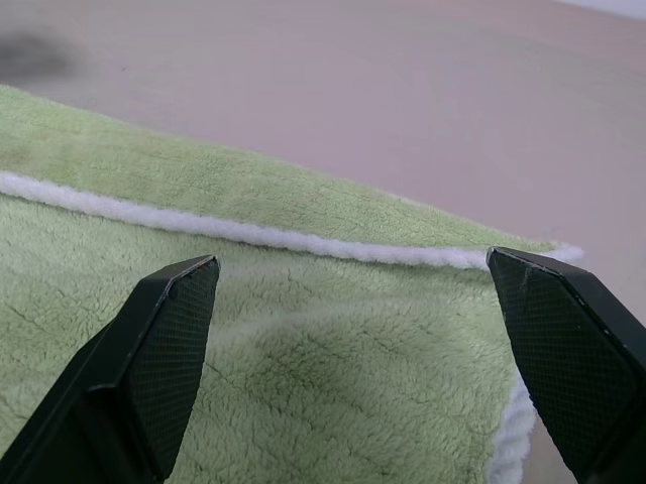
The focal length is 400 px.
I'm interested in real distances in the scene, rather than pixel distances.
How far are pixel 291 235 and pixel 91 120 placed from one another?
0.131 metres

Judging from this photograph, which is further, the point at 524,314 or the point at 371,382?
the point at 371,382

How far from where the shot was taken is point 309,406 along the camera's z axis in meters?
0.117

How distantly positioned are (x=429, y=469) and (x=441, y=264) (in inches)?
2.84

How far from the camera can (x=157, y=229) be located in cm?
16.5

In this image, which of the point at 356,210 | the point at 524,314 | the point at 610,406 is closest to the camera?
the point at 610,406

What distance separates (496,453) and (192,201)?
143 mm

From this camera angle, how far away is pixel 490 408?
0.121 meters

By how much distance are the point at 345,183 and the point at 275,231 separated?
0.042 m

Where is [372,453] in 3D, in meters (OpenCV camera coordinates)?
(0.015, 0.059, 0.111)

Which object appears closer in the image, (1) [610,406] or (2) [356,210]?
(1) [610,406]

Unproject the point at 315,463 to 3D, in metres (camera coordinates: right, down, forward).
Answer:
(-0.001, 0.060, 0.107)

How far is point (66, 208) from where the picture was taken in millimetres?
167

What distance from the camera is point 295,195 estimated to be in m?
0.176

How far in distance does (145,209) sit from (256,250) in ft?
0.161

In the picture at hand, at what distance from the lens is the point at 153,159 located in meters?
0.186

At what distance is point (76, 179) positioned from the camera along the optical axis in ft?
0.568

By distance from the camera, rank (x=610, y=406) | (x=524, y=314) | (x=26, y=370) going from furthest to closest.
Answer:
(x=26, y=370)
(x=524, y=314)
(x=610, y=406)

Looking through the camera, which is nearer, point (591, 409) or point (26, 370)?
point (591, 409)

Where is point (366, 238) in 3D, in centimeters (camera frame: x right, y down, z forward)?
(2.0, -0.1, 16.4)

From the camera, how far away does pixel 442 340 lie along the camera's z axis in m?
0.133

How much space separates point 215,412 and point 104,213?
0.096 meters

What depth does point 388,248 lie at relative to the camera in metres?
0.154
